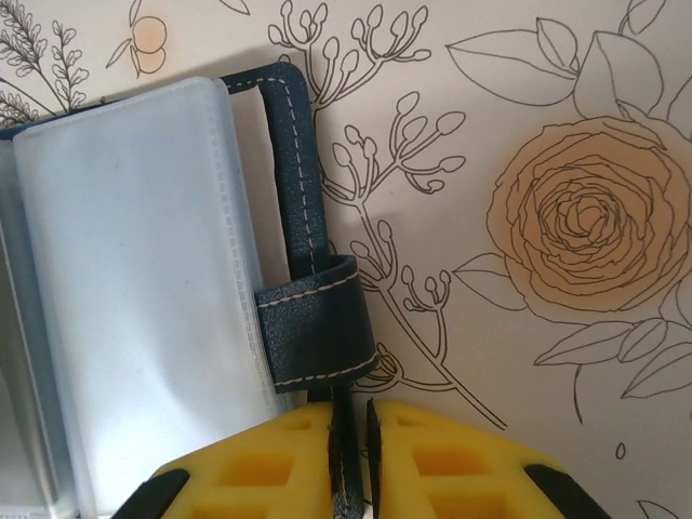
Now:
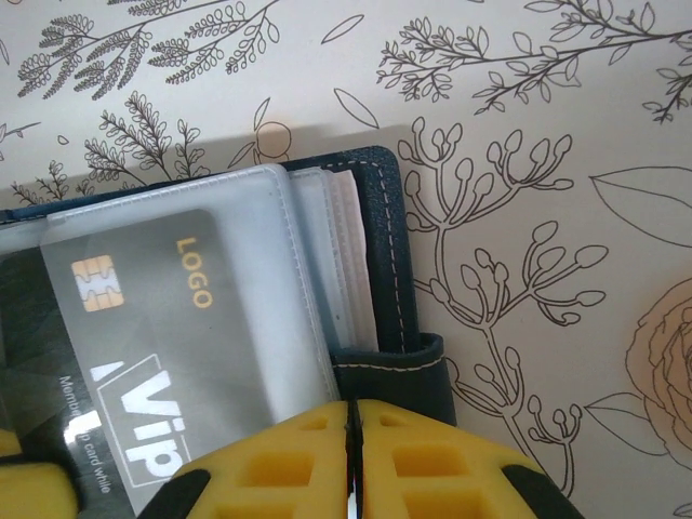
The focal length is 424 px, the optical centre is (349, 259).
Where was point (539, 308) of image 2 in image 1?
[406, 179]
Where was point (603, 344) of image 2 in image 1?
[466, 208]
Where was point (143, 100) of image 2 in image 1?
[15, 3]
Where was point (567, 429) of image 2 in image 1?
[438, 296]
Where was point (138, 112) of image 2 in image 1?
[11, 16]
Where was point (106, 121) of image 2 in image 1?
out of view
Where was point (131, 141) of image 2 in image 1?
[5, 47]
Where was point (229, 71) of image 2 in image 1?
out of view
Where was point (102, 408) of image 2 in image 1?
out of view
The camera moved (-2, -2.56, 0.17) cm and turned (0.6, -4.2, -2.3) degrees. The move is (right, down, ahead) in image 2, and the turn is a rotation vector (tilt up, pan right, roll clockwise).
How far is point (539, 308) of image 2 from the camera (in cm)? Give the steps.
Match in image 1: (406, 179)
Lens distortion: small
Corrected for the turn = (406, 179) rotated by (-0.6, 4.2, 2.3) degrees = (441, 186)
Parallax in y = 186 - 308 = -122 px
Pixels from centre = 186 - 259 = -73 px
Depth = (focal length * move down - pixels from centre * move ahead) / parallax = (424 * (-2.56) - (-73) * 0.17) / (-122) = (-1085.44 - (-12.41)) / (-122) = -1073.03 / (-122) = 8.8 cm
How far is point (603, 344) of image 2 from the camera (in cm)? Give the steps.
Match in image 1: (466, 208)
Lens distortion: small
Corrected for the turn = (466, 208) rotated by (-0.6, 4.2, 2.3) degrees = (502, 217)
Parallax in y = 217 - 344 = -127 px
Pixels from centre = 217 - 259 = -42 px
Depth = (focal length * move down - pixels from centre * move ahead) / parallax = (424 * (-2.56) - (-42) * 0.17) / (-127) = (-1085.44 - (-7.14)) / (-127) = -1078.3 / (-127) = 8.5 cm
